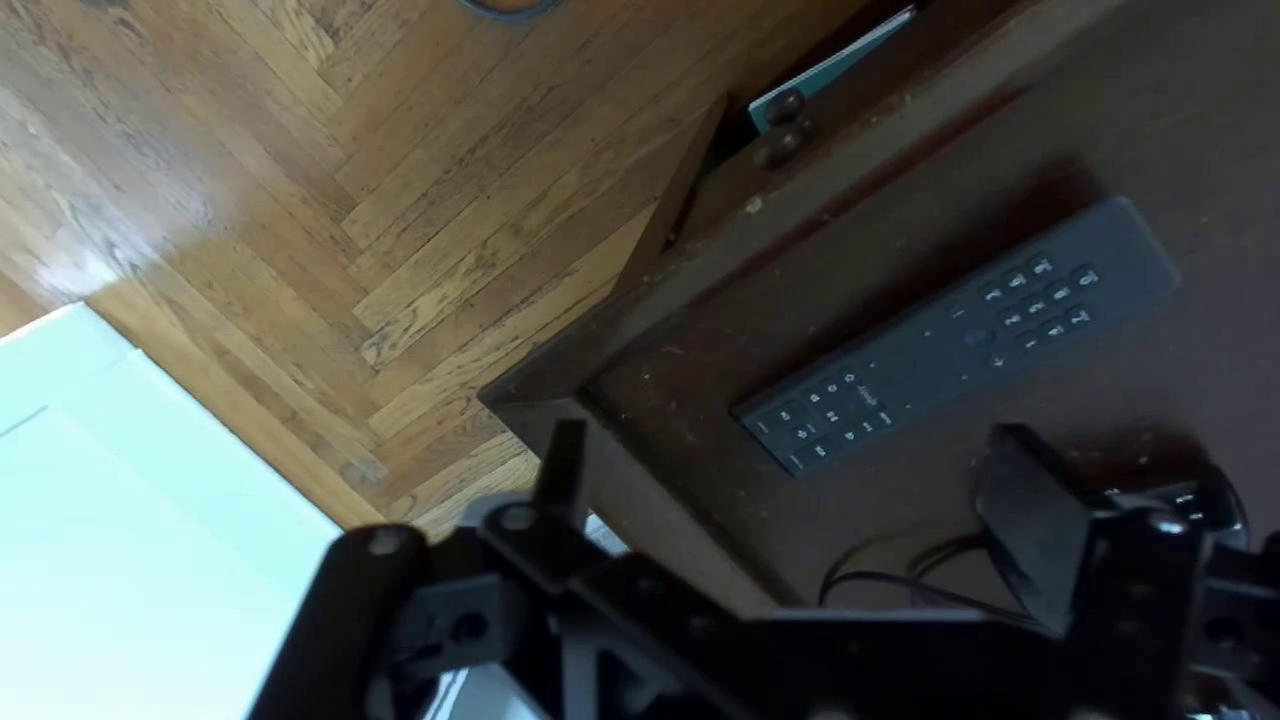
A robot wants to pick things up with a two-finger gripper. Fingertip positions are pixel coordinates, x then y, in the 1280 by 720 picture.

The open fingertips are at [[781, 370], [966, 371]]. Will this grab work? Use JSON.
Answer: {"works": false, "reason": "too_narrow"}

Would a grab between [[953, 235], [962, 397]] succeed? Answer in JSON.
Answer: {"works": true}

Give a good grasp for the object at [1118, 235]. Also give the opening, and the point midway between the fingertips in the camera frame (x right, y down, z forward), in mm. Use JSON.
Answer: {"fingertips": [[874, 268], [966, 408]], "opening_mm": 82, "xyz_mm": [118, -9, 314]}

